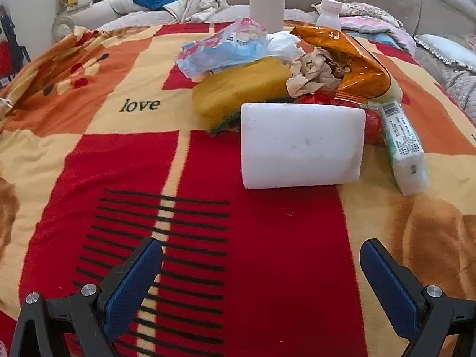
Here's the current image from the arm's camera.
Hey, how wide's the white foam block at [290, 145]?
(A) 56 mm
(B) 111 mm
(A) 56 mm

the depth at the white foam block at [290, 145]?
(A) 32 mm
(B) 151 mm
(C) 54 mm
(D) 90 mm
(B) 151 mm

